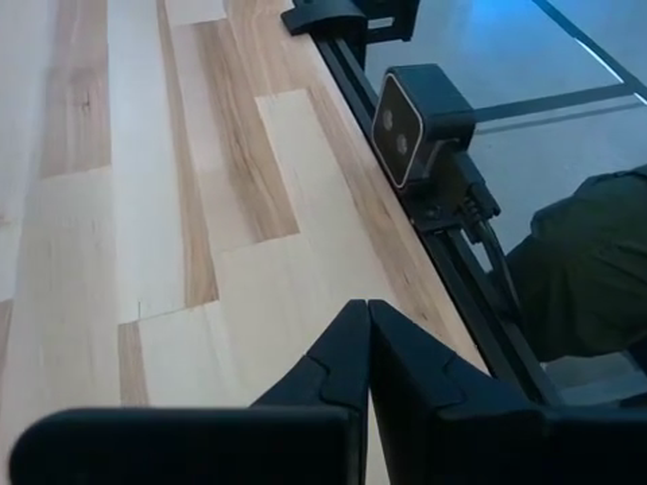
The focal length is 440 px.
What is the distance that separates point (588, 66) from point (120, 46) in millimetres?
1925

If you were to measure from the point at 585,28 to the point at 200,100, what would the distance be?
2.22 m

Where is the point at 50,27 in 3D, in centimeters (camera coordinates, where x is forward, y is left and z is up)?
(32.1, 19.9, 15.7)

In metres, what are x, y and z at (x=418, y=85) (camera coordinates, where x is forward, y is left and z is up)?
(0.191, -0.042, 0.069)

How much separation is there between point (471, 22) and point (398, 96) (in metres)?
2.05

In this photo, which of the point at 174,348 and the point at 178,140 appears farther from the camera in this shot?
the point at 178,140

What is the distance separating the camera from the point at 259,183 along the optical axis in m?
0.23

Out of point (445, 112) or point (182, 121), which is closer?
point (445, 112)

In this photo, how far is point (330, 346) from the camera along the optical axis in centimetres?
7.8

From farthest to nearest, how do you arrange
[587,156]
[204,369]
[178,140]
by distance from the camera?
[587,156] → [178,140] → [204,369]

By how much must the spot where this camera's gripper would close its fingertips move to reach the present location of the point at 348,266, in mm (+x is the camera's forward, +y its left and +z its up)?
(91, 0, 10)

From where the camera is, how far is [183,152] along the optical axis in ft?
0.80

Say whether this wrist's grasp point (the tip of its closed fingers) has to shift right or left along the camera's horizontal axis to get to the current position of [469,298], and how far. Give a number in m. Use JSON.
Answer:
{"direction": "right", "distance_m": 0.053}

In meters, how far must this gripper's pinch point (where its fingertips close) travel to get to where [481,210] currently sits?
0.09

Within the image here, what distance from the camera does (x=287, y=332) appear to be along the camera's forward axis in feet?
0.59

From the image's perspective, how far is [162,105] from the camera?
26.8 cm

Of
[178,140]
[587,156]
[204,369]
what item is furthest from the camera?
[587,156]

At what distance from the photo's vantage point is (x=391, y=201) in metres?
0.22

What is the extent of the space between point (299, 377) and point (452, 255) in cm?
15.4

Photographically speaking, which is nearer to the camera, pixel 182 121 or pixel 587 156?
pixel 182 121

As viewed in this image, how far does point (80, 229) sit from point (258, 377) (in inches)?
4.66

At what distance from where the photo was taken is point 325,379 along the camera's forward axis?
66mm

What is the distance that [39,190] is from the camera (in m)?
0.23

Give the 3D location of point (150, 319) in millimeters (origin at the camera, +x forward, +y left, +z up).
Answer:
(185, 73, -33)

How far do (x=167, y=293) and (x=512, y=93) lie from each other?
1679mm

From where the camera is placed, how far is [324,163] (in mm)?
239

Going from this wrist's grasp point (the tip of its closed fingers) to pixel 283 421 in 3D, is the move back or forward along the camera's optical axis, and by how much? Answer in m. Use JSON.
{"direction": "back", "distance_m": 0.074}
